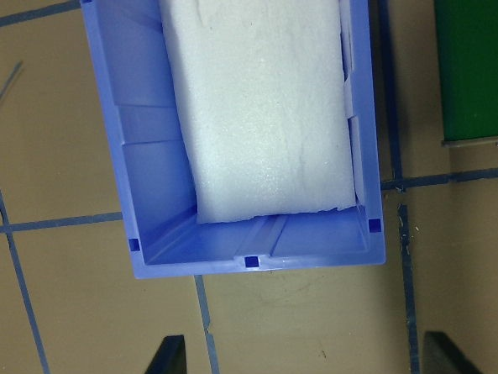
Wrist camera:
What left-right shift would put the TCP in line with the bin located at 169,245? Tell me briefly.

Best guess: 10.7 cm left.

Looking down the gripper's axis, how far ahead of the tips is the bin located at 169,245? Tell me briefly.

The bin located at 169,245: 19.4 cm.

